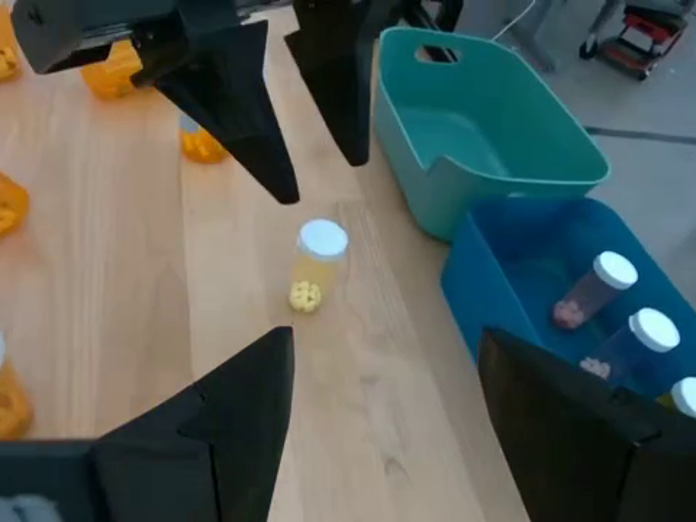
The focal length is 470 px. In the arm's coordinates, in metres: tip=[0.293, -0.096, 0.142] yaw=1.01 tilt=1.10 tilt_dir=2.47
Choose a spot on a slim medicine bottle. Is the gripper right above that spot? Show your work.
Slim medicine bottle: at (315, 264)
Going straight down, the gripper lands at: (288, 514)
Error right in the picture ~ -0.002 m
Error up in the picture ~ 0.114 m
Picture right, in the arm's axes = (cos(yaw), sin(yaw)) = (cos(1.01), sin(1.01)) = (0.532, 0.847)
Picture up, in the arm's axes = (-sin(yaw), cos(yaw)) = (-0.847, 0.532)
Move = error right * picture right + error up * picture up = -0.002 * (0.532, 0.847) + 0.114 * (-0.847, 0.532) = (-0.098, 0.059) m
New position = tip + move = (0.293, -0.096) + (-0.098, 0.059) = (0.195, -0.037) m
Length of the move = sqrt((-0.098)**2 + 0.059**2) = 0.114 m
Lined up (within 0.02 m)? 0.114 >= 0.02, so no
